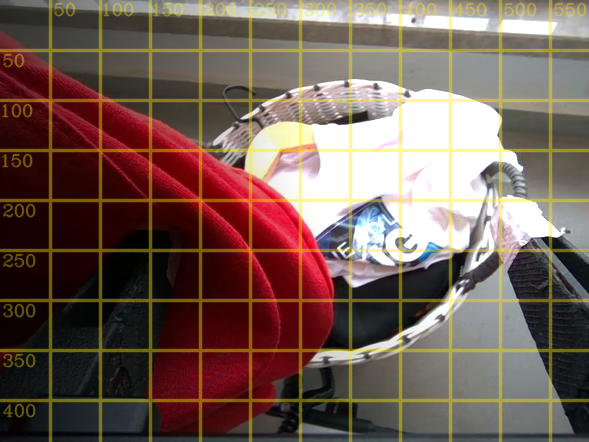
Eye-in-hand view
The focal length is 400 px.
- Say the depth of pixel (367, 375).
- 72.1 cm.
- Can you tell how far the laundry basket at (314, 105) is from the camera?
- 54.8 cm.
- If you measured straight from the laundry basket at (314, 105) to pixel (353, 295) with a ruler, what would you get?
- 26.5 cm.
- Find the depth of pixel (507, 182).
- 43.0 cm.
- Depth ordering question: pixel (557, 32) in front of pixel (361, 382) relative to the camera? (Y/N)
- Y.
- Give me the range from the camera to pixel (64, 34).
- 81.5 cm.
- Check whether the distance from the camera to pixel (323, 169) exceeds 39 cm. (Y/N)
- Y.
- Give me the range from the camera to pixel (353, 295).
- 45.7 cm.
